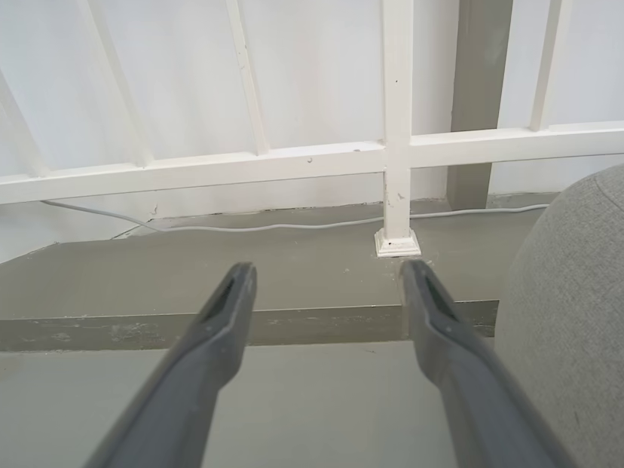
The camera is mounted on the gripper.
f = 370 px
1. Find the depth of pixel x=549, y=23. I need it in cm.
~47.3 cm
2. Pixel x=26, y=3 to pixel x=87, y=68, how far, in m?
~0.150 m
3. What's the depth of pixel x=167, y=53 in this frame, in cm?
~74.2 cm
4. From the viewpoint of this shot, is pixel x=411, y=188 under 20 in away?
no
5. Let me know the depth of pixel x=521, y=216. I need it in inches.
~27.2 in
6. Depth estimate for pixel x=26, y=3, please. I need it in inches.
~27.6 in
